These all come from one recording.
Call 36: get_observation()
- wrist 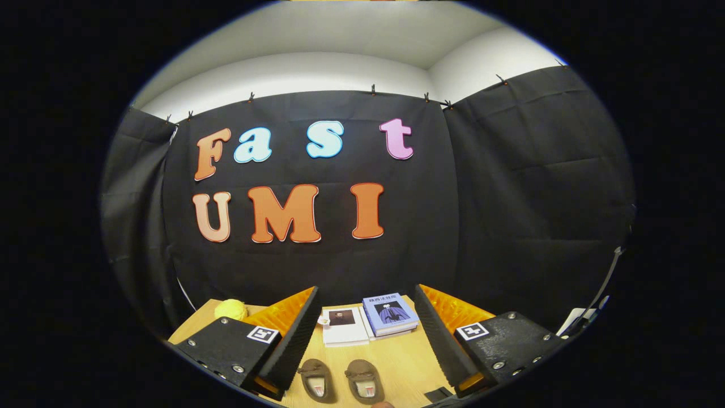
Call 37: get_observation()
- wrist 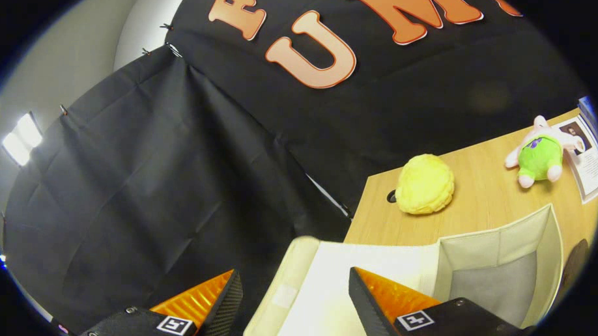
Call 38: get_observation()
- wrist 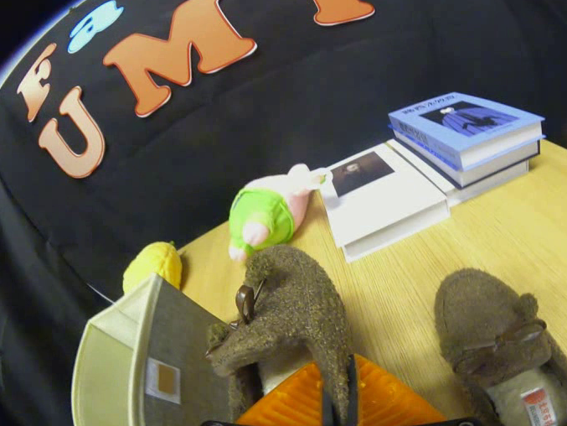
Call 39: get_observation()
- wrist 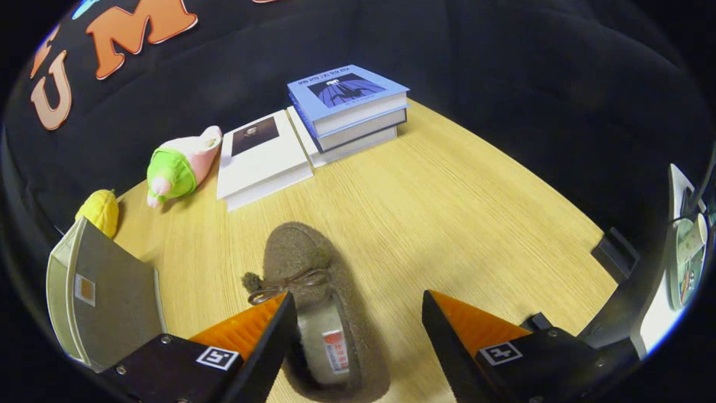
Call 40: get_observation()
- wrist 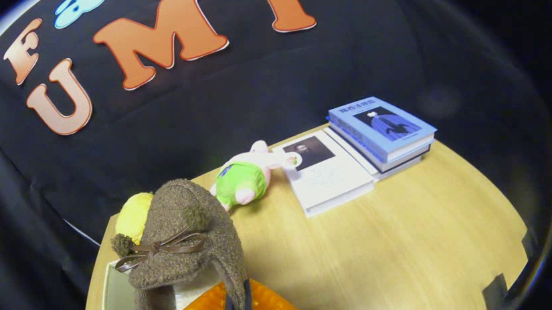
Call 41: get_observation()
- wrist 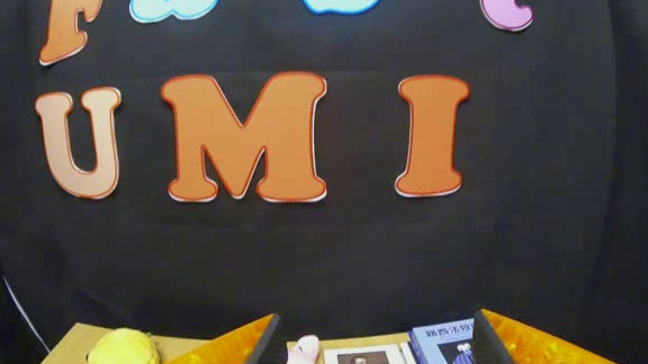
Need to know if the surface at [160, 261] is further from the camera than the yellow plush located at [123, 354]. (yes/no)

Yes.

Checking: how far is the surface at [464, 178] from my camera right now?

Roughly 33.0 inches from the viewpoint.

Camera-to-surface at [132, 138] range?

Approximately 31.2 inches.

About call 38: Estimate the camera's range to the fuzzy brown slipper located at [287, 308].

The fuzzy brown slipper located at [287, 308] sits about 5.7 inches away.

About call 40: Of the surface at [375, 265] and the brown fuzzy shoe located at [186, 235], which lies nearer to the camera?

Looks like the brown fuzzy shoe located at [186, 235].

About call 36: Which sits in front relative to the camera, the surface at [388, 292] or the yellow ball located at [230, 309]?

The yellow ball located at [230, 309] is closer to the camera.

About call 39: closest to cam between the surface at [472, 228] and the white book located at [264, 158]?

The surface at [472, 228], I think.

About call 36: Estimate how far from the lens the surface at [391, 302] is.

Its depth is about 26.2 inches.

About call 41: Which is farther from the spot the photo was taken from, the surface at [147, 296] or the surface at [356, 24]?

Farther: the surface at [147, 296]

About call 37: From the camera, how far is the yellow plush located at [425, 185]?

Estimated at 17.7 inches.

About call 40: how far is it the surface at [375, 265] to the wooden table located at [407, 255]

It comes to 2.6 inches.

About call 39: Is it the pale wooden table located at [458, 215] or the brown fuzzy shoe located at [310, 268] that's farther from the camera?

Looks like the pale wooden table.

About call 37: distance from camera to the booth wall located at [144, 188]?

Somewhere near 27.6 inches.

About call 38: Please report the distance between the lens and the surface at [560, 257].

It's 7.0 inches away.

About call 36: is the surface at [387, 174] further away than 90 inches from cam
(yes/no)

No.

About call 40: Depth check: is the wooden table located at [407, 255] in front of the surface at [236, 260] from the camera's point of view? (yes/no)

No.

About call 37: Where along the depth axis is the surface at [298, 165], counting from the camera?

Maybe 42.5 inches.

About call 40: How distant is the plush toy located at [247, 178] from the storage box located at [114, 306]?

Looks like 14.9 inches.

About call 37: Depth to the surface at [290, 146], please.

It's roughly 43.3 inches from the lens.

